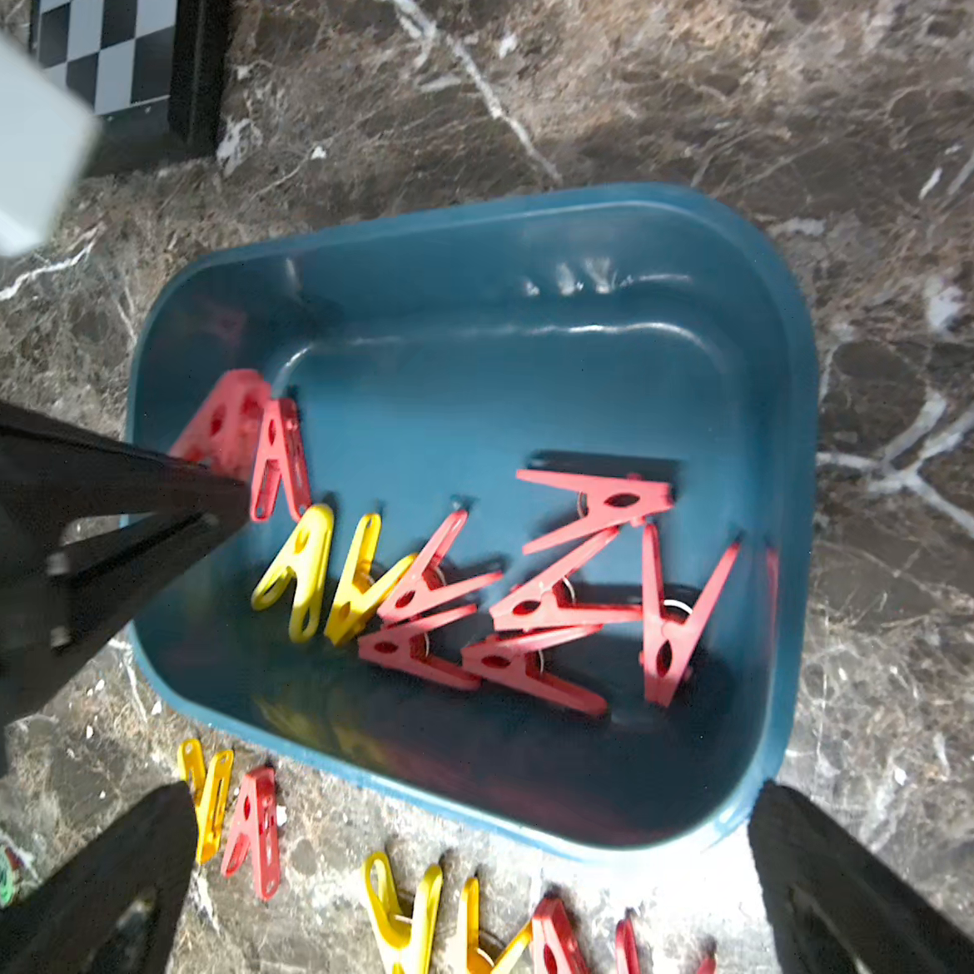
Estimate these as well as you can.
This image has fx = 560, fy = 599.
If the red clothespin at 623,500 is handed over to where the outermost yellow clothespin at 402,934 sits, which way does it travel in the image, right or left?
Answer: left
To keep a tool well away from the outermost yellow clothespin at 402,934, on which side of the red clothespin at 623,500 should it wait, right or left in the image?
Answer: right
